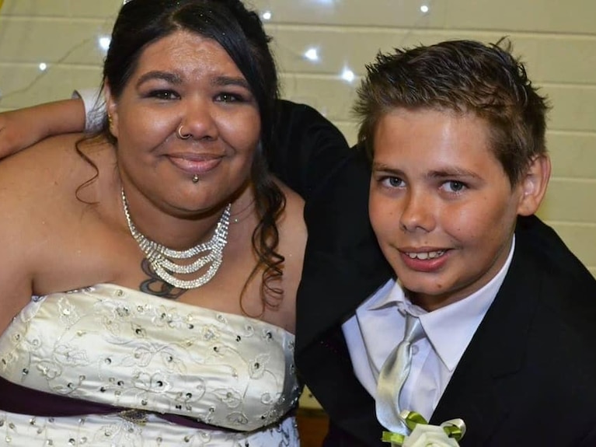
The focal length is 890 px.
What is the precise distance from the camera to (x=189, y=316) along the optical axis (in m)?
1.72

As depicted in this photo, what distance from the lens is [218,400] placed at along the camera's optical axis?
5.55 feet

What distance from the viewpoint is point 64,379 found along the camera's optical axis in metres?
1.65

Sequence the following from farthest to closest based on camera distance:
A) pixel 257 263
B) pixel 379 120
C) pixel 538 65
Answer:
1. pixel 538 65
2. pixel 257 263
3. pixel 379 120

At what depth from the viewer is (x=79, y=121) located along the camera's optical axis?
1.87m

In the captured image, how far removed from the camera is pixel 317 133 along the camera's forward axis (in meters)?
1.89

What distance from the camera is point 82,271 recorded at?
1703mm

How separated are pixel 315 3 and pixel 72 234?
47.8 inches

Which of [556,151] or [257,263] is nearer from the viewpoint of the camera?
[257,263]

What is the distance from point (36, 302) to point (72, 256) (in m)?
0.11

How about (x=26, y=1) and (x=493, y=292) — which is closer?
(x=493, y=292)

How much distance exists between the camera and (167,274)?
5.77 feet

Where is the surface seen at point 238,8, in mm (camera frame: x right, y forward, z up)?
(-114, 1704, 409)

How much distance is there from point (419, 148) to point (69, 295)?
0.73 metres

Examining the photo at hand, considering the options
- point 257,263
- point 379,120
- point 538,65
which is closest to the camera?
point 379,120

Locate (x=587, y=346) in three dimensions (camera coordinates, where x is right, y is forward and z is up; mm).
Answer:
(456, 1399, -193)

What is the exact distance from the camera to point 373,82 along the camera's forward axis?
5.23 ft

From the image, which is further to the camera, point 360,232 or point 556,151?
point 556,151

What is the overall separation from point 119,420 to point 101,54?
132cm

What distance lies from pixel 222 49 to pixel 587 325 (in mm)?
800

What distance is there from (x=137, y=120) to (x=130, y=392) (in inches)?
19.9

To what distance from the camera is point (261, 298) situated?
1.80 meters

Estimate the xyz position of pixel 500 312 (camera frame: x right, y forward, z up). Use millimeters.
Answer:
(340, 1501, -151)
